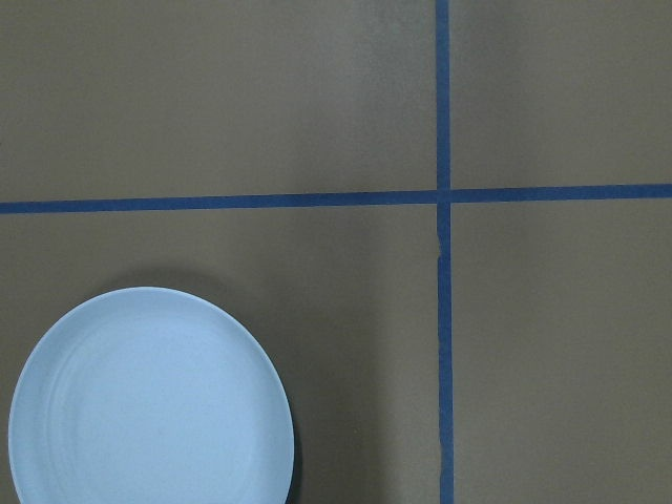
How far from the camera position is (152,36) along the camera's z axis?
0.407 meters

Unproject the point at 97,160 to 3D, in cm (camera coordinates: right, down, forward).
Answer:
(-20.2, -7.6, 40.9)

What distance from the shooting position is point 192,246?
39.4 cm

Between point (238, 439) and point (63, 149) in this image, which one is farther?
point (63, 149)

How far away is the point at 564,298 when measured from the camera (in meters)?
0.351

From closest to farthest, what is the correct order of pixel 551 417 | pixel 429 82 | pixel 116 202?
pixel 551 417 → pixel 429 82 → pixel 116 202

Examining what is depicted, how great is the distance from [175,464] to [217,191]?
219mm

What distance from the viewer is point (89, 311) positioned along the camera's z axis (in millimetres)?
379

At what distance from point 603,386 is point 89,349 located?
0.391m

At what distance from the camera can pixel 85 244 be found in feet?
1.334

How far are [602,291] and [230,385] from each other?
0.285 metres

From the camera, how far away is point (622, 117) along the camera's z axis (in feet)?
1.152

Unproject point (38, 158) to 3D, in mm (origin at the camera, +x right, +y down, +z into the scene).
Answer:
(-257, -79, 416)

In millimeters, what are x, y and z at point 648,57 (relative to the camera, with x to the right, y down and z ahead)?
(226, -140, 350)

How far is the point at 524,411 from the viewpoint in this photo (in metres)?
0.351

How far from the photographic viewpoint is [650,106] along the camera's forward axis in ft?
1.144

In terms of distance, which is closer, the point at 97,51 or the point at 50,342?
the point at 50,342

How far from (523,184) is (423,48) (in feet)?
0.423

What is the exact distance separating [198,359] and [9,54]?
1.043 ft

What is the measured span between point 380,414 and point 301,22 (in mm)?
313

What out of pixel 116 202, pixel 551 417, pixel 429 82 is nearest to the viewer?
pixel 551 417

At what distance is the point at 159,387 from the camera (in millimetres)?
387

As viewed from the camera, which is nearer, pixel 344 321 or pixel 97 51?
pixel 344 321
